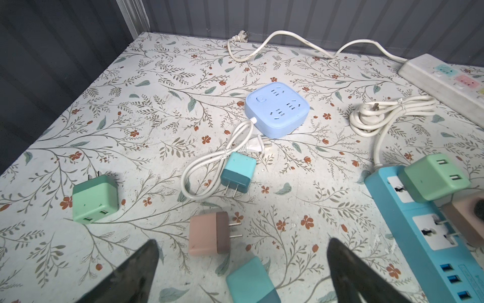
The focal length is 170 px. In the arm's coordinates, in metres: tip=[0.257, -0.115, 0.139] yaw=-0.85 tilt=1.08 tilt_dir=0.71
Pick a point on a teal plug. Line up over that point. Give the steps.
Teal plug: pixel (251, 280)
Spot straight below the gripper: (238, 265)
Offset right in the image ≈ 0.014 m
Offset up in the image ≈ -0.013 m
Image right, in the arm's axes = (cos(yaw), sin(yaw)) = (cos(-0.85), sin(-0.85)) = (0.660, -0.751)
Image up, in the arm's axes = (-sin(yaw), cos(yaw)) = (0.751, 0.660)
Move = offset right × image right + offset up × image up = 0.014 × (0.660, -0.751) + (-0.013) × (0.751, 0.660) = (-0.001, -0.019) m
Goal = tip + move = (0.257, -0.115) + (-0.001, -0.019) = (0.256, -0.134) m
Length of the move = √((-0.001)² + (-0.019)²) = 0.019 m
Lined up already (within 0.02 m)? 0.019 < 0.02, so yes
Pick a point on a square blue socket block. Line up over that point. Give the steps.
Square blue socket block: pixel (277, 108)
Spot straight below the gripper: (238, 265)
Offset right in the image ≈ 0.068 m
Offset up in the image ≈ 0.214 m
Image right, in the arm's axes = (cos(yaw), sin(yaw)) = (cos(-0.85), sin(-0.85)) = (0.660, -0.751)
Image up, in the arm's axes = (-sin(yaw), cos(yaw)) = (0.751, 0.660)
Move = offset right × image right + offset up × image up = 0.068 × (0.660, -0.751) + 0.214 × (0.751, 0.660) = (0.206, 0.090) m
Goal = tip + move = (0.257, -0.115) + (0.206, 0.090) = (0.463, -0.025) m
Length of the move = √(0.206² + 0.090²) = 0.225 m
Lined up already (within 0.02 m)? 0.225 ≥ 0.02, so no
